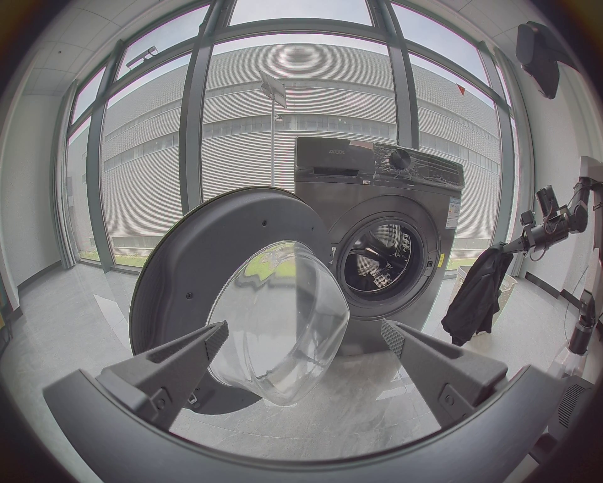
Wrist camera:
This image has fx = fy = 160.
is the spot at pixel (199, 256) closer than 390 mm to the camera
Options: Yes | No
Yes
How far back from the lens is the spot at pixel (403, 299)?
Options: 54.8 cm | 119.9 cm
54.8 cm
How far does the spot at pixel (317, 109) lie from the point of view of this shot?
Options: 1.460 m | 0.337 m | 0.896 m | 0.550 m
0.896 m
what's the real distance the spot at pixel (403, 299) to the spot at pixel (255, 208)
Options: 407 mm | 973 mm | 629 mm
629 mm
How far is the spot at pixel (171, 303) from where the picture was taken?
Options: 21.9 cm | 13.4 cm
13.4 cm
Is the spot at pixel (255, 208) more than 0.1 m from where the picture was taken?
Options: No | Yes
Yes
